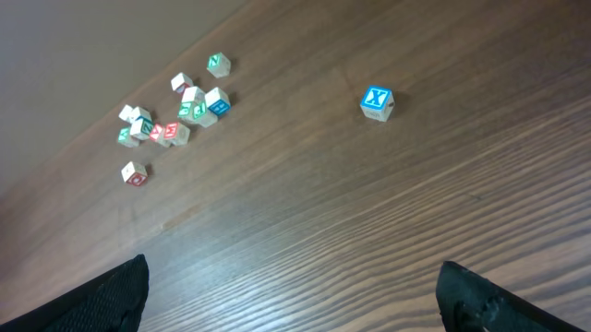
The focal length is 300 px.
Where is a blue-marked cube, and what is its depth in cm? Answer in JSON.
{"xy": [379, 98], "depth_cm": 36.5}
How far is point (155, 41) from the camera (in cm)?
62.5
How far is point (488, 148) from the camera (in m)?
0.318
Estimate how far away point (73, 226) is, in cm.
61.7
